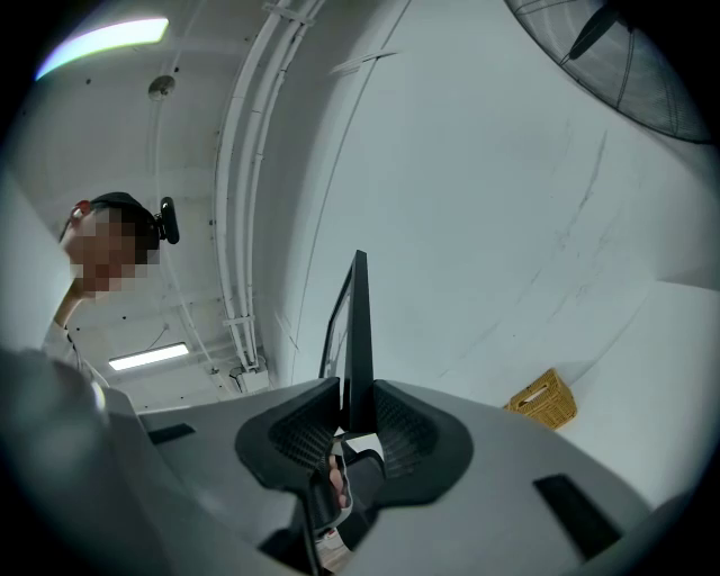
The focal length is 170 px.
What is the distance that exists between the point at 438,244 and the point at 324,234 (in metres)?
0.739

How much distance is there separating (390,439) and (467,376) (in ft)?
2.010

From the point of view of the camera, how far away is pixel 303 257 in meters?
1.308

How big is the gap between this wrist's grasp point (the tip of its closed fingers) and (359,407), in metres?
0.025

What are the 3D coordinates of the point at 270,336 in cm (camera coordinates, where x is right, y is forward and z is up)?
(-147.8, 259.4, -76.1)

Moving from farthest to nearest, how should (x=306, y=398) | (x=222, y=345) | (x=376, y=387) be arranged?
1. (x=222, y=345)
2. (x=376, y=387)
3. (x=306, y=398)

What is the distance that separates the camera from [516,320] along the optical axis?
0.386 meters

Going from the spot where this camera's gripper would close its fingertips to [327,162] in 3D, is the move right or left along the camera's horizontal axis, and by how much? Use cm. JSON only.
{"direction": "left", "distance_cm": 19.1}

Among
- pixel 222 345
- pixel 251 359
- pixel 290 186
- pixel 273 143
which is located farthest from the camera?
pixel 222 345

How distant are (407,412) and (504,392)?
63.5 centimetres

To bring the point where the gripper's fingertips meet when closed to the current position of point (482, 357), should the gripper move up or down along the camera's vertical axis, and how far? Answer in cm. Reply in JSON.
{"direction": "down", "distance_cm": 16.6}

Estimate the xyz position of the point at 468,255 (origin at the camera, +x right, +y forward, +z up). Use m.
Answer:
(0.341, 0.473, 0.111)

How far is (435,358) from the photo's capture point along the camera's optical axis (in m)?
0.606

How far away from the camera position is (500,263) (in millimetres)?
406

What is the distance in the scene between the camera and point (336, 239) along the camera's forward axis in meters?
0.957

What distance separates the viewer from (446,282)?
0.542 meters

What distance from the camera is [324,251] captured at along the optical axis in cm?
107.5

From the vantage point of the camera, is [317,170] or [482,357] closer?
[482,357]

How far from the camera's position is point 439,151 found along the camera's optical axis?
0.456m

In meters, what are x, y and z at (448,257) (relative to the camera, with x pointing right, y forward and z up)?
(0.296, 0.522, 0.114)

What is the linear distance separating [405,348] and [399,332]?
74 mm

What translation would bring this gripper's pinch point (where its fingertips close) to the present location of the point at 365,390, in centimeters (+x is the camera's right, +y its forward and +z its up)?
(1.1, -0.3, -1.3)

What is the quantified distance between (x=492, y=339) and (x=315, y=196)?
1.243 meters

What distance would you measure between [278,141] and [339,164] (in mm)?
1434

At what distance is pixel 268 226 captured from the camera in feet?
6.194

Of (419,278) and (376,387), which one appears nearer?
(376,387)

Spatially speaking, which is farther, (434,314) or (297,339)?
(297,339)
